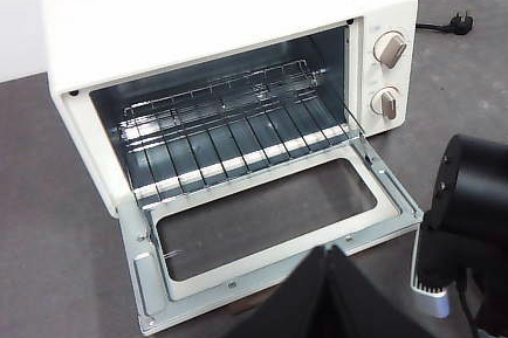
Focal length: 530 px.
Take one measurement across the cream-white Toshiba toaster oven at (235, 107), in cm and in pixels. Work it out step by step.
Actual span ≈ 35.7 cm
Edges: (85, 164), (412, 40)
Span in the image = √((412 - 85)² + (164 - 40)²) = 350 px
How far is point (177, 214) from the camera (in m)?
0.615
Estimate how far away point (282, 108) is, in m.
0.681
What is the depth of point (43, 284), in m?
0.556
